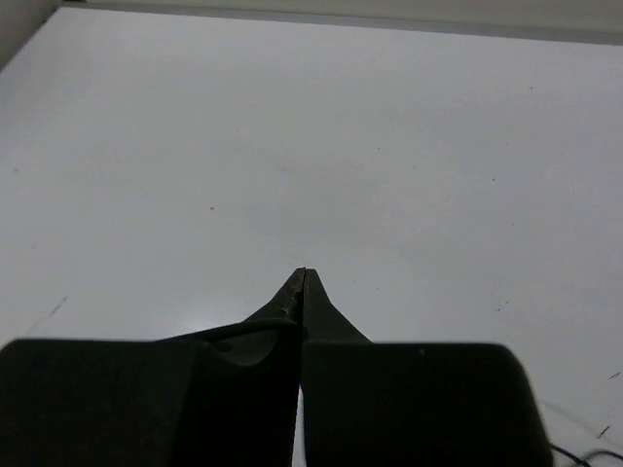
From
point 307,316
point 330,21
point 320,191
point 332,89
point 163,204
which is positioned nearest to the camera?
point 307,316

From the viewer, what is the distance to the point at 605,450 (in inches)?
9.02

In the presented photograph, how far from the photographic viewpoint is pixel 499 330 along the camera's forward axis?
0.270 metres

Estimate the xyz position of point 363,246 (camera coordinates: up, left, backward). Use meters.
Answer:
(-0.013, -0.036, -0.318)

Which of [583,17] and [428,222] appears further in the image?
[583,17]

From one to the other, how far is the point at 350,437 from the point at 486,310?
0.915 ft

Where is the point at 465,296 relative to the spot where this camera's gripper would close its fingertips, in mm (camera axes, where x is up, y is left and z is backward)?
(-30, -115, -136)

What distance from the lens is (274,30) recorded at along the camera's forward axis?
471 millimetres

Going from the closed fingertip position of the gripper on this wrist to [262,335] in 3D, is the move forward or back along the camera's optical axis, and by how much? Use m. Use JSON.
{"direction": "back", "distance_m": 0.064}

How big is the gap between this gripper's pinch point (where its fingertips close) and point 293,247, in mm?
180

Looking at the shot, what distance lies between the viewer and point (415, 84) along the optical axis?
391mm

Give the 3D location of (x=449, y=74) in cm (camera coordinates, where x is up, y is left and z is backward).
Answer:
(16.1, -13.3, -39.0)

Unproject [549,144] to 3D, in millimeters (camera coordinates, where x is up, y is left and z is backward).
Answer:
(76, -201, -333)

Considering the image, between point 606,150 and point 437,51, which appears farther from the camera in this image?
point 437,51

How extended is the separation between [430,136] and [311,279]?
268 mm

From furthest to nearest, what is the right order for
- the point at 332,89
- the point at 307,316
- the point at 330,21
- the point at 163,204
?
the point at 330,21, the point at 332,89, the point at 163,204, the point at 307,316

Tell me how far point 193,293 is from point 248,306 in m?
0.053

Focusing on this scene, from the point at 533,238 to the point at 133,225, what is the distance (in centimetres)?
35.5

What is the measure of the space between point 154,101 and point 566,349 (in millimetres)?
471

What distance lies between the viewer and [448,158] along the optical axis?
1.127ft

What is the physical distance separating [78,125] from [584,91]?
54.4 cm

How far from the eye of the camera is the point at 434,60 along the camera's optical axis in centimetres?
40.3

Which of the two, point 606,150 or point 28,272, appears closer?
point 606,150

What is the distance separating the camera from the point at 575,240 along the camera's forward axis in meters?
0.290

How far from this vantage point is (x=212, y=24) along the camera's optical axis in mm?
498

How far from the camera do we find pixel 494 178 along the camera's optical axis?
1.070 ft

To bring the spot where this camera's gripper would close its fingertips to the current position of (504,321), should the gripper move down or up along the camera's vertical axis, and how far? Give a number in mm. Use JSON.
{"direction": "down", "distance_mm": 46}
